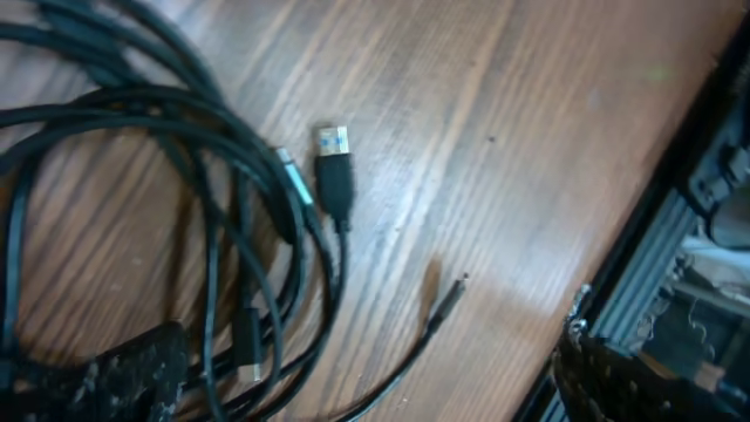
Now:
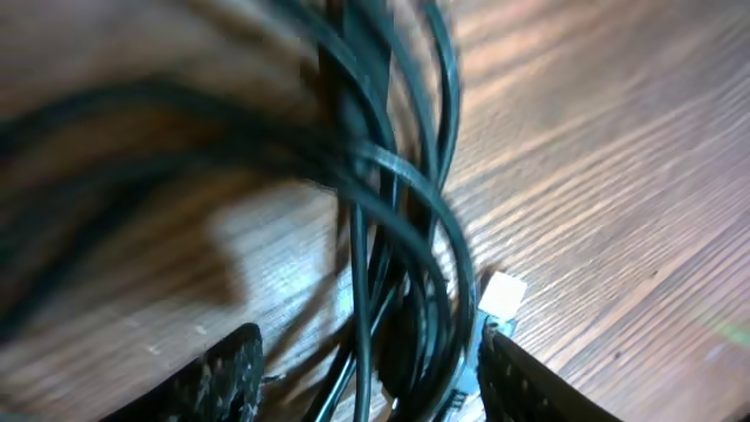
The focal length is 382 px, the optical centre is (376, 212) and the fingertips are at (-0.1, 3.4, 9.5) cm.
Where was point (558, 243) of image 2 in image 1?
[362, 81]
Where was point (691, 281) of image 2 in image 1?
[518, 52]
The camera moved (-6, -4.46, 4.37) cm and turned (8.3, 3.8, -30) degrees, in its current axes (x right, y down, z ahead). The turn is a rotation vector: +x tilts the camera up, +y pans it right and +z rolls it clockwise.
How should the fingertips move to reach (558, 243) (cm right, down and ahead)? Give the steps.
Match in image 1: (362, 81)
Lens distortion: small
Corrected for the turn = (362, 81) rotated by (-8.3, -3.8, 30) degrees = (390, 142)
Disparity in x = 390 - 558 = -168 px
Pixels from centre = 390 - 376 = 14 px
Depth = (focal length * move right - pixels from centre * move ahead) / disparity = (382 * (-6) - 14 * 4.37) / (-168) = (-2292 - 61.18) / (-168) = -2353.18 / (-168) = 14.0 cm
Right of the camera = (x - centre x) * depth / focal length = (558 - 376) * 14.0 / 382 = 6.7 cm
Down from the camera = (y - centre y) * depth / focal length = (243 - 212) * 14.0 / 382 = 1.1 cm
Offset = (right, down, depth) - fingertips = (6.7, 1.1, 14.0) - (-0.1, 3.4, 9.5) = (6.8, -2.3, 4.5) cm
Would closing now pinch that exact spot? no
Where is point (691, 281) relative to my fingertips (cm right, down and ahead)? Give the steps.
Match in image 1: (518, 52)
Lens distortion: small
Corrected for the turn = (518, 52) rotated by (-8.3, -3.8, 30) degrees = (530, 194)
Disparity in x = 530 - 691 = -161 px
Pixels from centre = 530 - 376 = 154 px
Depth = (focal length * move right - pixels from centre * move ahead) / disparity = (382 * (-6) - 154 * 4.37) / (-161) = (-2292 - 672.98) / (-161) = -2964.98 / (-161) = 18.4 cm
Right of the camera ~ 15.4 cm
Down from the camera ~ 3.4 cm
Offset = (right, down, depth) - fingertips = (15.4, 3.4, 18.4) - (-0.1, 3.4, 9.5) = (15.5, 0.0, 8.9) cm
Would closing now pinch that exact spot? no
